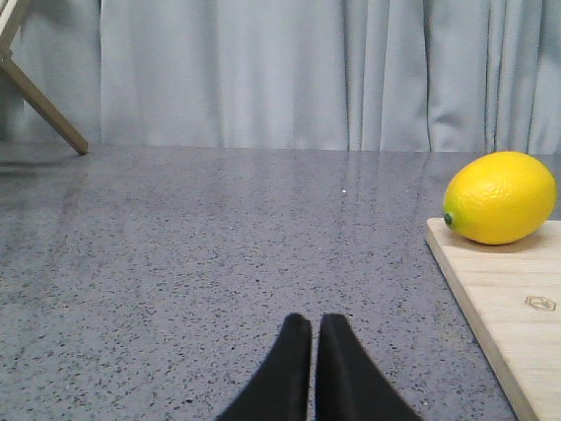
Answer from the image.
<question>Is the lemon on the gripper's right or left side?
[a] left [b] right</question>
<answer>b</answer>
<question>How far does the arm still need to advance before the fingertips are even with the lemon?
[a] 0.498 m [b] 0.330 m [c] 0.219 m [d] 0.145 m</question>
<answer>c</answer>
